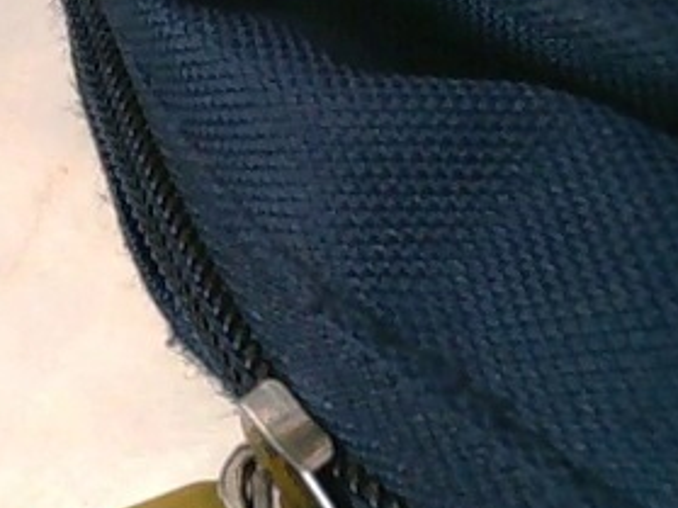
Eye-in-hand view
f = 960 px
Operator: Checking: how far is the surface at (356, 86) from my camera right now? [cm] Format: JSON
Robot: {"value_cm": 7.1}
Operator: the camera and the surface at (212, 69) less than 4 cm apart? Format: JSON
Robot: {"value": false}
Operator: So how far away from us is the surface at (382, 49) in this picture? [cm] Format: JSON
Robot: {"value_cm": 7.6}
